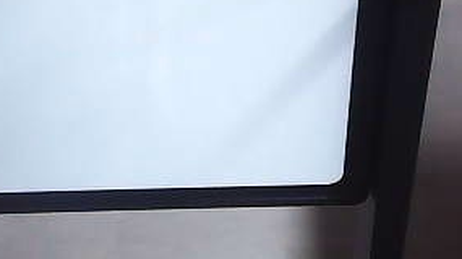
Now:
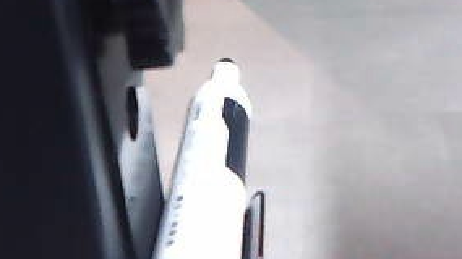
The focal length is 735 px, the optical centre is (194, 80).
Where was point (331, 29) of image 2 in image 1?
out of view
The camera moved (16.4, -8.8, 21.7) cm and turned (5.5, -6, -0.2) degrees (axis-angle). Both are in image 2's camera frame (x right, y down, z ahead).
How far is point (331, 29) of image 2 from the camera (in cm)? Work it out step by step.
Same point in image 1: out of view, so can't triangulate
Estimated depth ≈ 244.5 cm
